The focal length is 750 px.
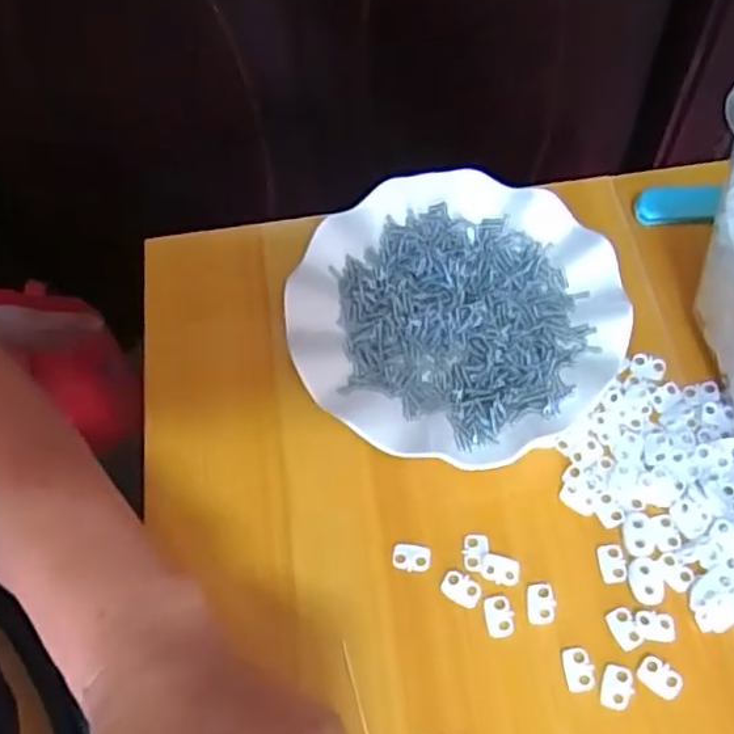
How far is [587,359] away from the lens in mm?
401

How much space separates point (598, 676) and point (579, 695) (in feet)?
0.040

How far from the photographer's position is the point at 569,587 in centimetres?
35.3

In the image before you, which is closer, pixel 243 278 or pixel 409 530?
pixel 409 530

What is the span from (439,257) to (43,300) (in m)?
0.506

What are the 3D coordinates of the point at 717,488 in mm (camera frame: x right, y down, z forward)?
(176, 61, 369)

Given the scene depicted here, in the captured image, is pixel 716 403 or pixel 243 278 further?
pixel 243 278

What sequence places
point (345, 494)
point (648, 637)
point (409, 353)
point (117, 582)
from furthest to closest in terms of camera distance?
point (409, 353) > point (345, 494) > point (648, 637) > point (117, 582)

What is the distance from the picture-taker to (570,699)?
0.328 meters

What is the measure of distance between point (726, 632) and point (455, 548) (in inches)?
5.18

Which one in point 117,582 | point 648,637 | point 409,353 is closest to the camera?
point 117,582

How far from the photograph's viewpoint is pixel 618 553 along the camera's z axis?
359 mm

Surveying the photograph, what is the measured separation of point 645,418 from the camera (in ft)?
1.294

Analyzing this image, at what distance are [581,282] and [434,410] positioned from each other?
4.57 inches

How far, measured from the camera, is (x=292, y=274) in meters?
0.431

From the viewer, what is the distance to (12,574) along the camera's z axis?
0.285 m

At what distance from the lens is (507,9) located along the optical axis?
2.531 feet

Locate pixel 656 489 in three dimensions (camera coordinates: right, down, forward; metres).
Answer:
(0.147, 0.062, 0.372)

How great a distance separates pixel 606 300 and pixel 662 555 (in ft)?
0.464

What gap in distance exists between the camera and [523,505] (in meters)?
0.377

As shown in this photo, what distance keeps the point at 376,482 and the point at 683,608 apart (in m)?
0.160

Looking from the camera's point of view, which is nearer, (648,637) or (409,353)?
(648,637)

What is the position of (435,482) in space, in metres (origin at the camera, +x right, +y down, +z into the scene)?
(0.036, 0.060, 0.383)
